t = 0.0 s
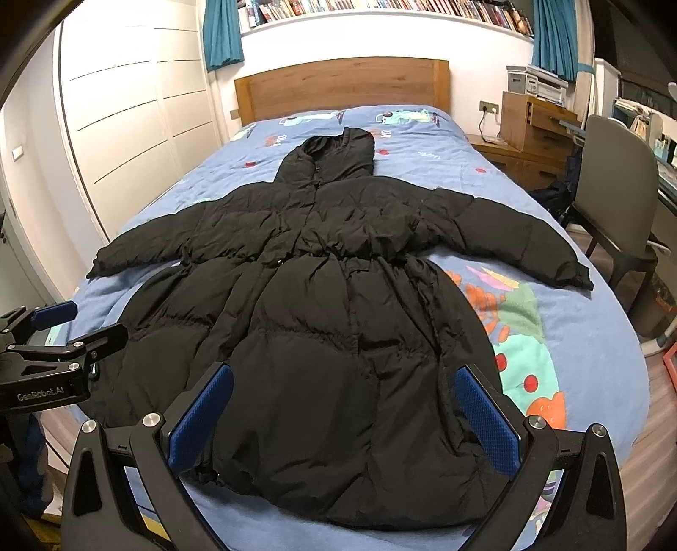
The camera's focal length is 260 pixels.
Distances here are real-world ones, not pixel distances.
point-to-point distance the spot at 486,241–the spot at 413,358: 25.1 cm
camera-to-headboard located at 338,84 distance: 141.5 cm
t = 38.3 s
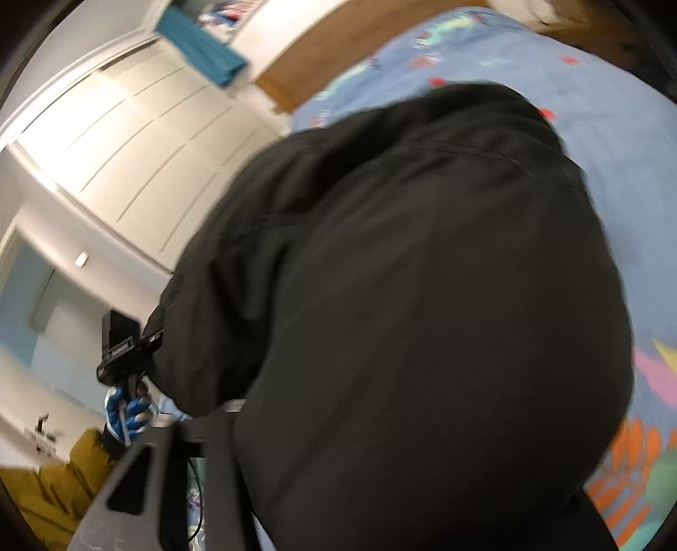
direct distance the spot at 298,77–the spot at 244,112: 53.3 cm
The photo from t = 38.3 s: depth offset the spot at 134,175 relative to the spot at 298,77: -34.2 cm
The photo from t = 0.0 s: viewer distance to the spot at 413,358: 25.7 cm
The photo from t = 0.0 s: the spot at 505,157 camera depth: 132.7 cm
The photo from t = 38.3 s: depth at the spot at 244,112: 153.2 cm
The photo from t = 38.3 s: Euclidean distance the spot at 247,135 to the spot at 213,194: 59.9 cm
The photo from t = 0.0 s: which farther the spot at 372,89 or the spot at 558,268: the spot at 372,89
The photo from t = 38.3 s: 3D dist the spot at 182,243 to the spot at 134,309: 50.8 cm
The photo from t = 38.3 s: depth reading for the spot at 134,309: 113.2 cm
